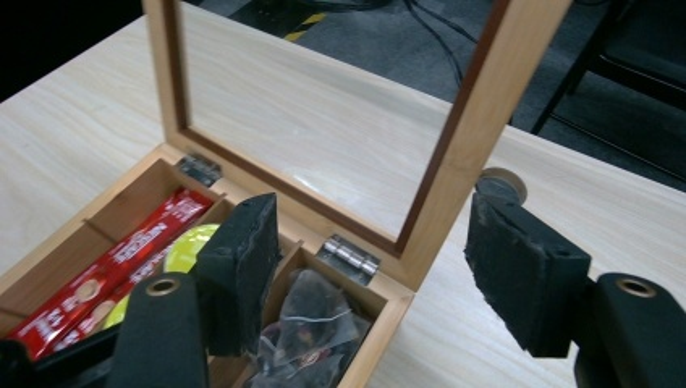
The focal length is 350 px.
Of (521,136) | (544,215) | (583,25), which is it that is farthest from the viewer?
(583,25)

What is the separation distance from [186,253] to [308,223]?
81 mm

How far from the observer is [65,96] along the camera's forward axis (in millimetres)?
426

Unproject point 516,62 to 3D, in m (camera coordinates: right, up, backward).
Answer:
(0.066, 0.049, -0.131)

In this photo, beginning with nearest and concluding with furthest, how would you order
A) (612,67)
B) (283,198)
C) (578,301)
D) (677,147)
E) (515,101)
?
(578,301), (515,101), (283,198), (612,67), (677,147)

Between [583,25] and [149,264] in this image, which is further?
[583,25]

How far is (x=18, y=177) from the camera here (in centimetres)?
36.1

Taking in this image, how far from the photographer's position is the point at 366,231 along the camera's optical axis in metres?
0.220

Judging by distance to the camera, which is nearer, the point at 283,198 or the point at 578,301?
the point at 578,301

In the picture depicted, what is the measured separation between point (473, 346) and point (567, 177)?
200 millimetres

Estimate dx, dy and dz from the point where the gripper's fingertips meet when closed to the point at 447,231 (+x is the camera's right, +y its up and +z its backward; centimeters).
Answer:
(4.6, -1.4, -7.2)

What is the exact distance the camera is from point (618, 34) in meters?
0.812

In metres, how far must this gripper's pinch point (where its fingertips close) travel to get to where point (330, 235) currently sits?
0.122

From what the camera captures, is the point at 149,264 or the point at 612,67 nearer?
the point at 149,264

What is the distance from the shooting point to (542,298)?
69 millimetres

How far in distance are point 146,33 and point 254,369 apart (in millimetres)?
485

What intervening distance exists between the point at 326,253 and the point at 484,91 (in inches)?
5.39

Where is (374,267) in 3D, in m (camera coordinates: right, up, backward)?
(0.020, -0.047, -0.222)

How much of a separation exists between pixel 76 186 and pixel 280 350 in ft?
0.953

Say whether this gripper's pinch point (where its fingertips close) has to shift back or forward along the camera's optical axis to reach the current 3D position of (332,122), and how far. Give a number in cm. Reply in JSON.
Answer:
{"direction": "forward", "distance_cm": 10.7}

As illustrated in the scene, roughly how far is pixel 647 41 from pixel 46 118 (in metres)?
1.134

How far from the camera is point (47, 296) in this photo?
245 mm

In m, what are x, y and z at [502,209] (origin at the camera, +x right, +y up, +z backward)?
(0.040, -0.004, -0.087)

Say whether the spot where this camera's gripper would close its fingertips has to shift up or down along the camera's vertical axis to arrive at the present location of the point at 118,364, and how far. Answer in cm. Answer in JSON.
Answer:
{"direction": "down", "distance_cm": 1.7}

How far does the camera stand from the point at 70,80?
0.443 m

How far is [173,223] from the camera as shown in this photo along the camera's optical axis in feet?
0.871

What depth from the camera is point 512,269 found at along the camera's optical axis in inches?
3.09
